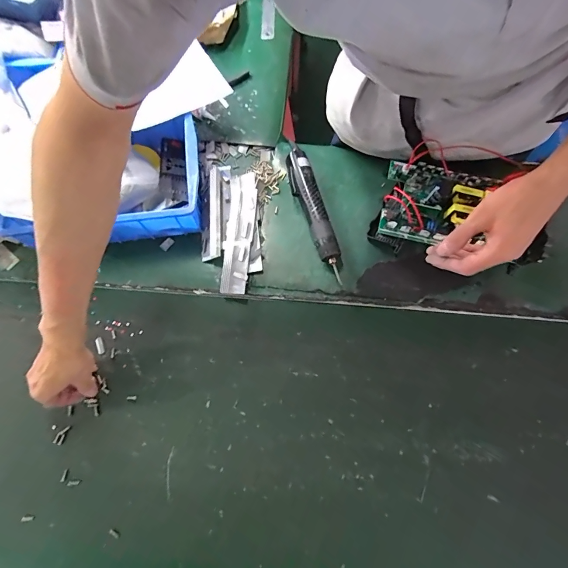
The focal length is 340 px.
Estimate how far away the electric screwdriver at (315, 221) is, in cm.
57.5
